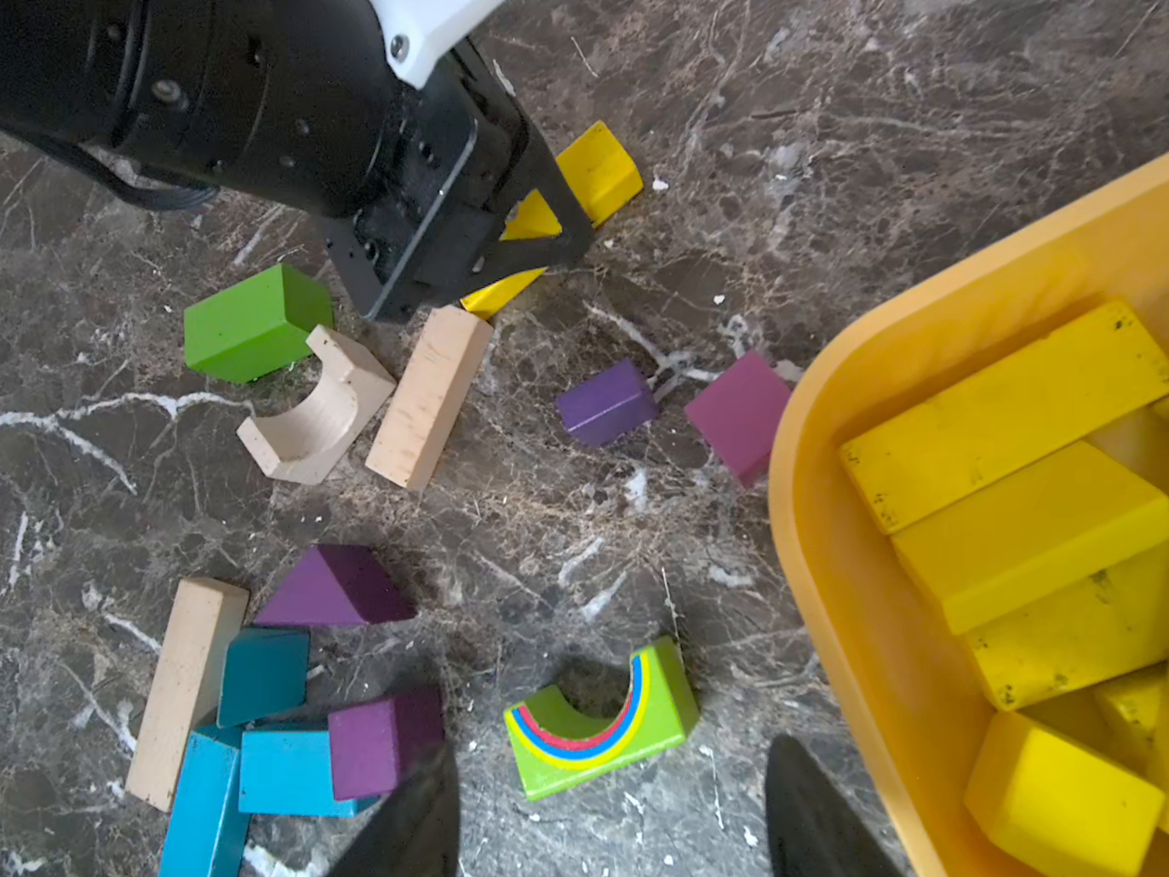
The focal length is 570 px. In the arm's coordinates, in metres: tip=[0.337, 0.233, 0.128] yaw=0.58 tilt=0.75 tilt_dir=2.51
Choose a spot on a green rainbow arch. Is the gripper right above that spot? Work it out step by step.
Green rainbow arch: pixel (596, 725)
Where the gripper would land: (715, 674)
Offset right in the picture ≈ -0.040 m
Offset up in the picture ≈ -0.016 m
Picture right, in the arm's axes = (cos(yaw), sin(yaw)) = (cos(0.58), sin(0.58)) = (0.836, 0.548)
Picture up, in the arm's axes = (-sin(yaw), cos(yaw)) = (-0.548, 0.836)
Move = offset right × picture right + offset up × picture up = -0.040 × (0.836, 0.548) + (-0.016) × (-0.548, 0.836) = (-0.025, -0.035) m
Target = tip + move = (0.337, 0.233) + (-0.025, -0.035) = (0.312, 0.198) m
Distance to move = √((-0.025)² + (-0.035)²) = 0.043 m
Lined up (within 0.02 m)? 0.043 ≥ 0.02, so no
